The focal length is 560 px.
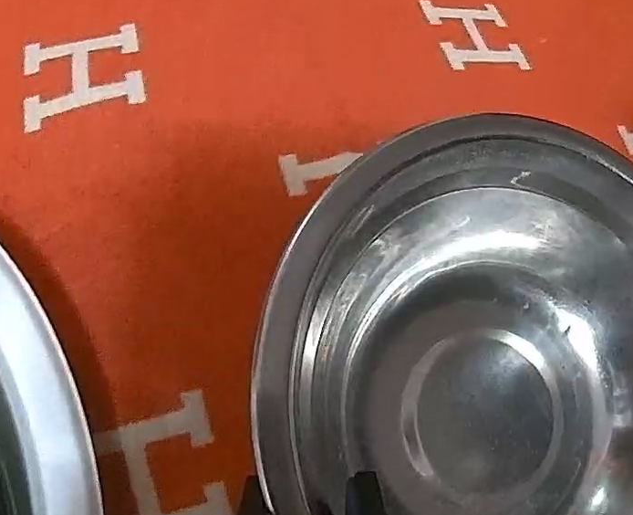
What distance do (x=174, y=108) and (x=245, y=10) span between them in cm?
6.0

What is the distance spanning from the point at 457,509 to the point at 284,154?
5.01 inches

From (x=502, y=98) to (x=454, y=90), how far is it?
2.3cm

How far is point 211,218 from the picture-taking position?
0.176 metres

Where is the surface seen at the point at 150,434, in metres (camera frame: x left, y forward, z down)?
(0.047, 0.147, 0.048)

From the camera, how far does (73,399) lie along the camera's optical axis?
0.129 meters

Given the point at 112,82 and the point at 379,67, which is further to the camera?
the point at 379,67

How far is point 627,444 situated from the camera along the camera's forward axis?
154 mm

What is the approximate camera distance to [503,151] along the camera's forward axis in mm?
143

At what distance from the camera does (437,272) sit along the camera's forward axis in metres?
0.160

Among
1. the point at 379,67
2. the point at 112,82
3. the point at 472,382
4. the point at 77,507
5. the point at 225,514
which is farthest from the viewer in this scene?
the point at 379,67

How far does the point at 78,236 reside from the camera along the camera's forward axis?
0.540 feet

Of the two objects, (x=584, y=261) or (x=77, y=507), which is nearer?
(x=77, y=507)

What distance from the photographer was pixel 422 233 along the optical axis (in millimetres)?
153

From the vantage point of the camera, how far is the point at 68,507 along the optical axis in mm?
119

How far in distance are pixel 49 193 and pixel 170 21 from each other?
87 mm

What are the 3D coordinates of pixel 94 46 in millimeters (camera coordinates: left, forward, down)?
(83, 194, -84)

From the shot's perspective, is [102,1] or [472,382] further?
[102,1]

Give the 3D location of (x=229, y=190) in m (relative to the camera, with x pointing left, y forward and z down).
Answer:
(0.028, 0.181, -0.022)

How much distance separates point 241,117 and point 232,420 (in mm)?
104

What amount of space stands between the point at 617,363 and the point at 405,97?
12.6cm

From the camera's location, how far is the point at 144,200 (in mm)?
174

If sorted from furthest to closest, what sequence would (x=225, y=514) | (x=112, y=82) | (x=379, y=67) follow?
(x=379, y=67), (x=112, y=82), (x=225, y=514)
